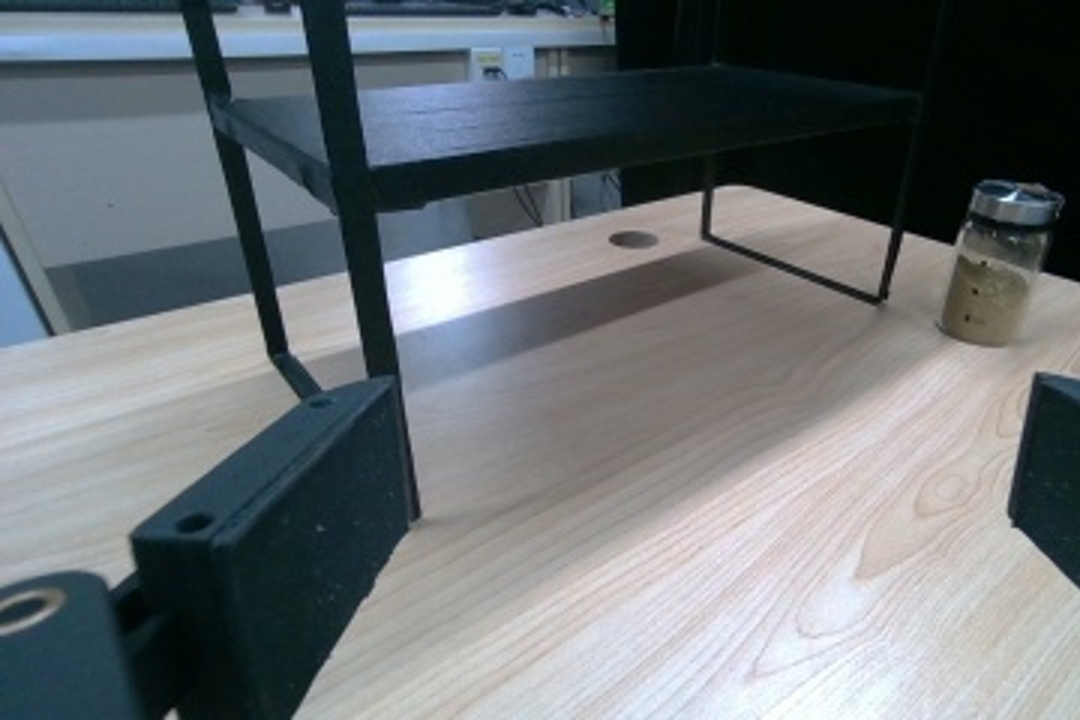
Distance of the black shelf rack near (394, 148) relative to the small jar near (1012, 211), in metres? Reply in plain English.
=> Straight-line distance, the small jar near (1012, 211) to the black shelf rack near (394, 148): 0.471m.
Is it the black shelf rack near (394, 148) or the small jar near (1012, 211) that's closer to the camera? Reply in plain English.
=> Measured from the camera, the closer of the black shelf rack near (394, 148) and the small jar near (1012, 211) is the black shelf rack.
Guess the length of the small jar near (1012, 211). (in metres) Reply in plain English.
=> Lengthwise, the small jar near (1012, 211) comes in at around 0.133m.
